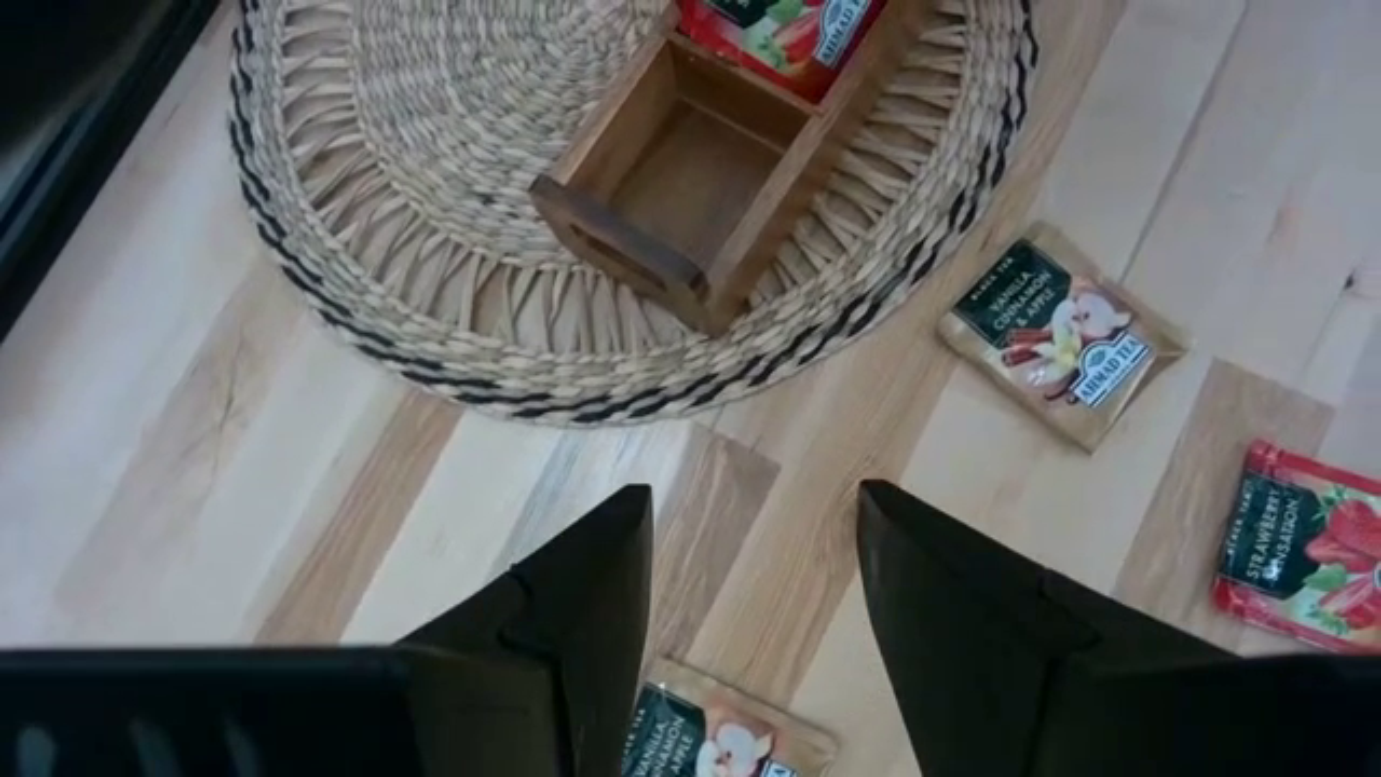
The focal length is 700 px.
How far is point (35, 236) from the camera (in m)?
0.33
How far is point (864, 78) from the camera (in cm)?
25.1
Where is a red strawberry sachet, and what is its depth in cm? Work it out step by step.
Pixel: (1297, 583)
Edges: (1292, 634), (1336, 469)
Apparent span = √((1336 − 1292)² + (634 − 469)²) = 171 px
Real span ≈ 6.3 cm
Distance from the camera = focal length × real span / apparent span = 700 × 6.3 / 171 = 25.8 cm
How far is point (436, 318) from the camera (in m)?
0.31
